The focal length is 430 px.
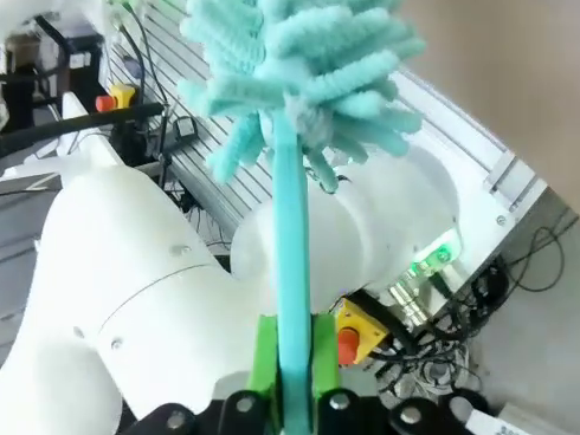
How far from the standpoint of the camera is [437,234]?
0.443 m

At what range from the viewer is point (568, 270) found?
1.003 meters

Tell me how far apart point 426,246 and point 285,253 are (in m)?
0.354

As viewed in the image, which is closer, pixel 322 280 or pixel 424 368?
pixel 322 280

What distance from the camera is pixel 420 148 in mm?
480

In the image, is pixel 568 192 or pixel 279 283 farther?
pixel 568 192

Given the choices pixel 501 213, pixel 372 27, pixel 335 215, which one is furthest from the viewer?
pixel 501 213

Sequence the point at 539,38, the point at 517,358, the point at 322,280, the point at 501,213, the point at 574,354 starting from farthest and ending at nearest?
the point at 517,358, the point at 574,354, the point at 501,213, the point at 322,280, the point at 539,38

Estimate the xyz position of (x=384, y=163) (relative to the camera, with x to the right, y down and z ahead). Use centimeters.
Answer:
(9.9, -5.7, 44.1)

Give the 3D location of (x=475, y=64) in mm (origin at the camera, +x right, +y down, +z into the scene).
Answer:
(138, -116, 286)

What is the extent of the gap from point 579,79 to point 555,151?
0.056 meters

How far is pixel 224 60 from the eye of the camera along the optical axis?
0.119m

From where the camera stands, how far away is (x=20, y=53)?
6.726 feet

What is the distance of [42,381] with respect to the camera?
24.4cm

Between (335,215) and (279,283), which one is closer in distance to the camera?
(279,283)

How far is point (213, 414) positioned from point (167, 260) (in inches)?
7.02

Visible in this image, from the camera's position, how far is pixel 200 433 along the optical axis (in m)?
0.092

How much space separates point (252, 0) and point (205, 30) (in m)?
0.016

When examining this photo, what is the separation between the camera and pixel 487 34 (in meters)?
0.271

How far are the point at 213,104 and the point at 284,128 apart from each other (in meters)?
0.020

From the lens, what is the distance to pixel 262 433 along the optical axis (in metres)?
0.088

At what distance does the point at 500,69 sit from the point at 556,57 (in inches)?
1.79

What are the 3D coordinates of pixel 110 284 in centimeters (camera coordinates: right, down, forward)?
(-11.4, 4.2, 25.2)
